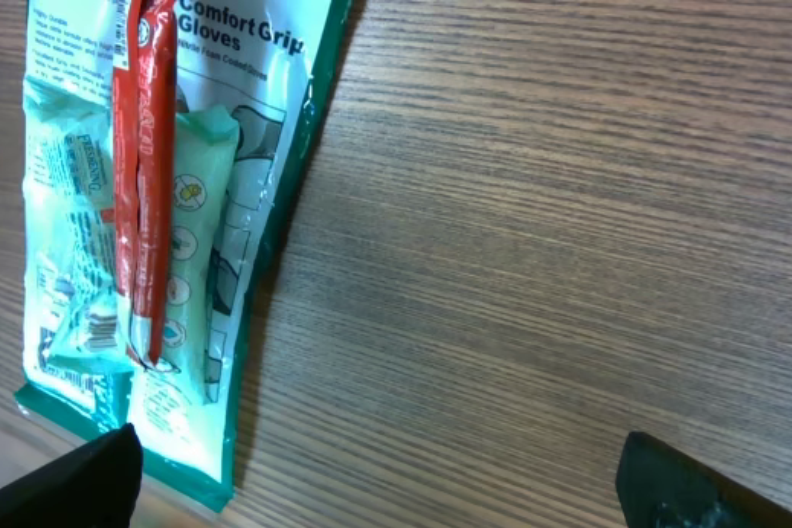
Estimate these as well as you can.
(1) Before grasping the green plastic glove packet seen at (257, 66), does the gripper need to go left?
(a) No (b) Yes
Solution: b
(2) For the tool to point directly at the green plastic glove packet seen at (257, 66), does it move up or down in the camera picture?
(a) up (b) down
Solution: a
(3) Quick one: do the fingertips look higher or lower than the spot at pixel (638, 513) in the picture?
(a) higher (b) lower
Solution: a
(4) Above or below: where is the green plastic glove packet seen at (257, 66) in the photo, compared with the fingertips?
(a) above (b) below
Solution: a
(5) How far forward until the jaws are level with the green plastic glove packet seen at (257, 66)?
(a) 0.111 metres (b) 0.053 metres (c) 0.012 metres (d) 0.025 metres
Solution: a
